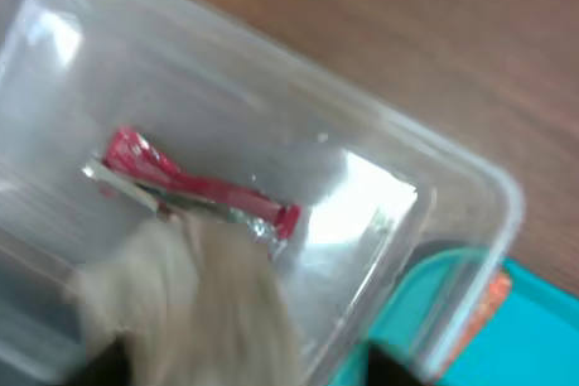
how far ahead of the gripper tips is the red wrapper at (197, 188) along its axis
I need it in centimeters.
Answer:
18.6 cm.
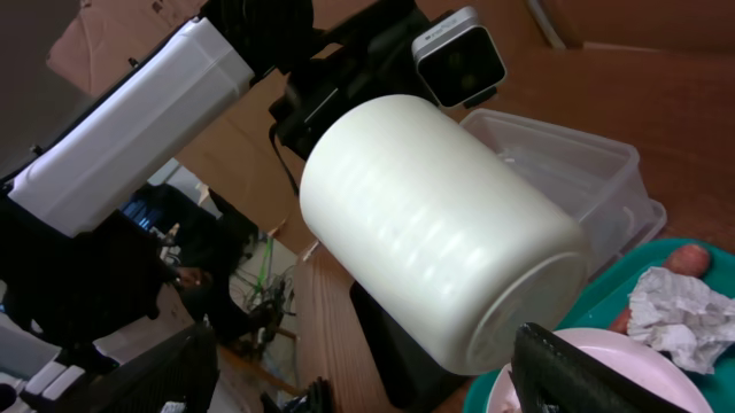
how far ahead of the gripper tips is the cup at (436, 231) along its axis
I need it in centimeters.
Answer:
1.9 cm.
